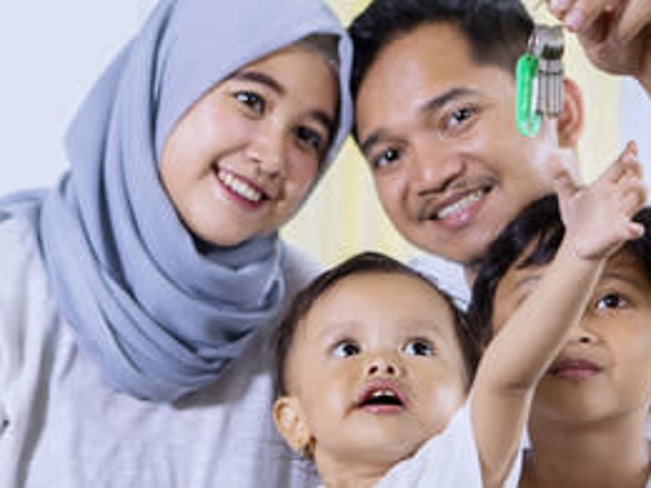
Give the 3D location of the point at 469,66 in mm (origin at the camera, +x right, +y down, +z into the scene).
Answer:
(155, -191, 1645)

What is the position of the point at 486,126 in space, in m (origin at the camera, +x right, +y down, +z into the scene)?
(0.17, -0.13, 1.63)

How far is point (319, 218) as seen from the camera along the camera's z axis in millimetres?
2875

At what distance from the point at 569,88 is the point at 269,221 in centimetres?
38

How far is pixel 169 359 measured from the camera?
1.41 meters

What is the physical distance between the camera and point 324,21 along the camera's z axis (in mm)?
1511

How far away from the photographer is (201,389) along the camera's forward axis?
1.49m

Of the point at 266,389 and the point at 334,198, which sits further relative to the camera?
the point at 334,198

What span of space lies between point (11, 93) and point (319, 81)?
4.79 ft

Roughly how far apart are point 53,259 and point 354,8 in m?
1.57

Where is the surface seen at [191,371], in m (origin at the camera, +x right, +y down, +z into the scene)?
(-0.13, 0.12, 1.44)

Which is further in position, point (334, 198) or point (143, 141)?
point (334, 198)

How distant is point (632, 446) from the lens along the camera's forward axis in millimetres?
1318

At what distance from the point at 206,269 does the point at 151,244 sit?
0.22ft

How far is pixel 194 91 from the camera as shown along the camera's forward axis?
148cm

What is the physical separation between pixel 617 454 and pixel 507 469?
21cm

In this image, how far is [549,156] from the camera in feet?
4.03

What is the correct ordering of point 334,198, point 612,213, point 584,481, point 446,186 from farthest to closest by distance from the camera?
point 334,198 > point 446,186 > point 584,481 > point 612,213

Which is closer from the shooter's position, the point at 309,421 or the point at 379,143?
the point at 309,421

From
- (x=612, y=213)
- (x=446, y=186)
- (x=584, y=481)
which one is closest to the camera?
(x=612, y=213)

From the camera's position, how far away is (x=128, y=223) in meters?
1.48

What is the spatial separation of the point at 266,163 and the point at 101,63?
148cm

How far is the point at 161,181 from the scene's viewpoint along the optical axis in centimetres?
150
